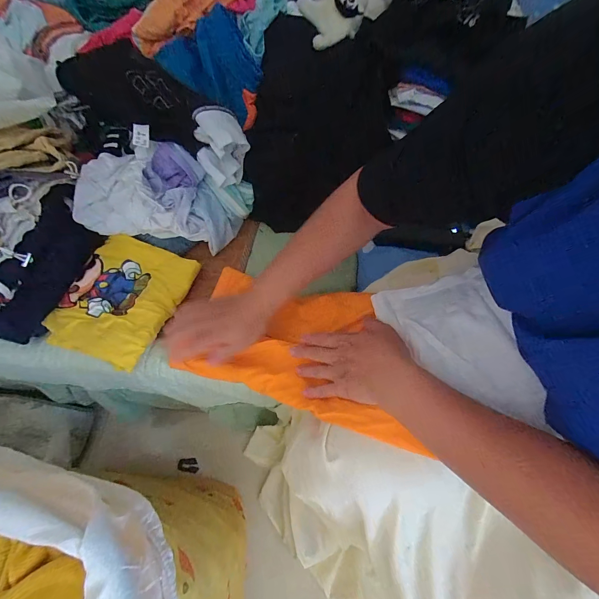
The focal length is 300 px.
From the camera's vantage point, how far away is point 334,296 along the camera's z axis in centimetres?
46.6

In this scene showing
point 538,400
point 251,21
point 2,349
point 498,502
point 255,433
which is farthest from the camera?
point 255,433

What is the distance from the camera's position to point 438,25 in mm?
556

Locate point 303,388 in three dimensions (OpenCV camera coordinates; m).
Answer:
(0.005, 0.118, 0.396)

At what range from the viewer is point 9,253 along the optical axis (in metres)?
0.389

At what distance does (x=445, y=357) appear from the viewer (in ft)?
1.083

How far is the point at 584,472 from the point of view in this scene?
8.11 inches

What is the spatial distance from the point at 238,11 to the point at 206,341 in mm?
634

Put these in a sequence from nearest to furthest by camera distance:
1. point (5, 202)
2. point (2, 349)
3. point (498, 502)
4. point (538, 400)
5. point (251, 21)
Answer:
point (498, 502), point (538, 400), point (5, 202), point (2, 349), point (251, 21)

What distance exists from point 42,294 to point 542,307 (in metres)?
0.661

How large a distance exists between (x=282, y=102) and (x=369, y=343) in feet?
1.480

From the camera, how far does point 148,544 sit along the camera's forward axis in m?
0.317

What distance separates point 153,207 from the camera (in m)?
0.521

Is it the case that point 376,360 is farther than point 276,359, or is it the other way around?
point 276,359

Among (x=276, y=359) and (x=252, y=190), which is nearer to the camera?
(x=276, y=359)

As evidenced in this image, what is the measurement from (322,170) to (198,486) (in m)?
0.744

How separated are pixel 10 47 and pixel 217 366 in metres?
0.522

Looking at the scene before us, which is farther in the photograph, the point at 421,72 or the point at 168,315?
the point at 421,72

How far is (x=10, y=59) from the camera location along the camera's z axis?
0.399 meters

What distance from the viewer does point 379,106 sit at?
1.817ft

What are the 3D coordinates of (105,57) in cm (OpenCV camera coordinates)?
(-34.9, -43.4, 53.7)

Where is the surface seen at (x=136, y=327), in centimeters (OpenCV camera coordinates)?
(-25.8, 4.4, 47.2)

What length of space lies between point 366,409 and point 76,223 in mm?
563
